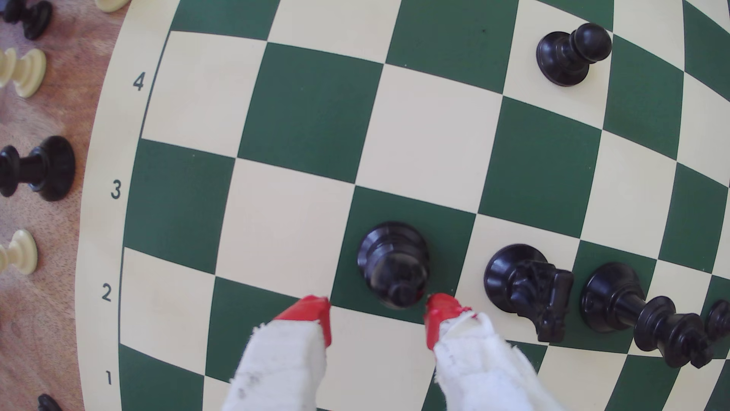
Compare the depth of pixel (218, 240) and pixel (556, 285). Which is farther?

pixel (218, 240)

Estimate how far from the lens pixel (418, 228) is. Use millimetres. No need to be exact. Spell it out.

one hundred thirty-six millimetres

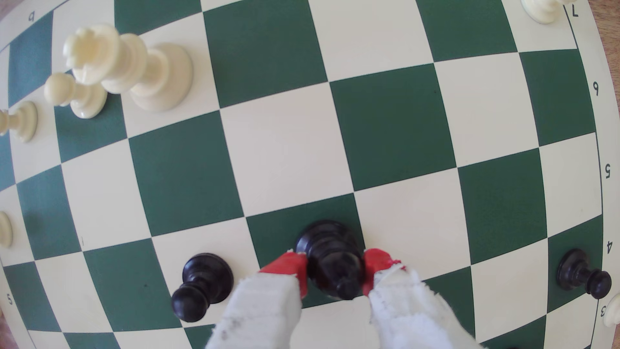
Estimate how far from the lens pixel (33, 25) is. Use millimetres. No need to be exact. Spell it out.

one hundred eighteen millimetres

